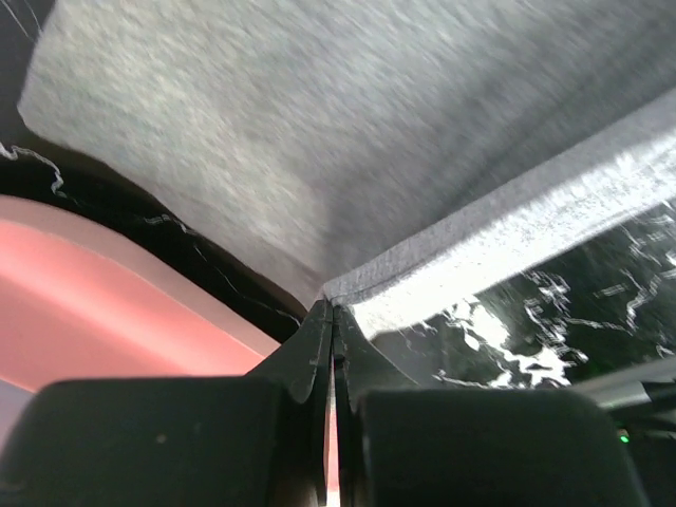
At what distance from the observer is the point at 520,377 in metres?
0.28

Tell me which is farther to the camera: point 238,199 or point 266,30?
point 238,199

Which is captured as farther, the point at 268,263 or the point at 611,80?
the point at 268,263

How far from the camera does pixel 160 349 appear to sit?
234 mm

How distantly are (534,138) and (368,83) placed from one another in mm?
68

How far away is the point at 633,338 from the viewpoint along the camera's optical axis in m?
0.24

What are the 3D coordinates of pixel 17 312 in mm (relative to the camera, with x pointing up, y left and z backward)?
(-29, 172, -218)

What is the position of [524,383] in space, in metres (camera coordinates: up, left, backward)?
(-0.089, -0.130, -0.287)

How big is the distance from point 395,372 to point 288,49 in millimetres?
115

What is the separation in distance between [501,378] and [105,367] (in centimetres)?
25.9

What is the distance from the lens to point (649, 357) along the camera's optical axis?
0.830ft

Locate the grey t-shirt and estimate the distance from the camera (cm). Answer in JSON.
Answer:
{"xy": [317, 126], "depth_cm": 16.1}

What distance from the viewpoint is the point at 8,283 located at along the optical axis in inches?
7.89

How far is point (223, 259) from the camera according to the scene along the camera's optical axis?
22.0 centimetres

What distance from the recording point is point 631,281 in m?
0.21

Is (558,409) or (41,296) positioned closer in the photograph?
(558,409)

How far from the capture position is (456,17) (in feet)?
0.43

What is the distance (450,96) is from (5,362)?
299 millimetres
